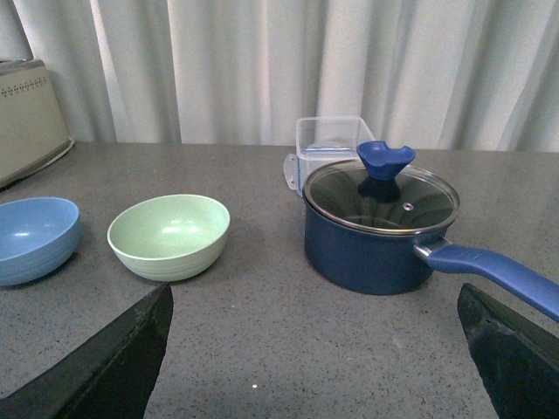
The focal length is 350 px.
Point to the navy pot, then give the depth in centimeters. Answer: column 381, row 235, 32.3 centimeters
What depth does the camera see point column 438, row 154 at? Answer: 72.3 centimeters
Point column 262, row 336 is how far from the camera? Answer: 32.8 centimeters
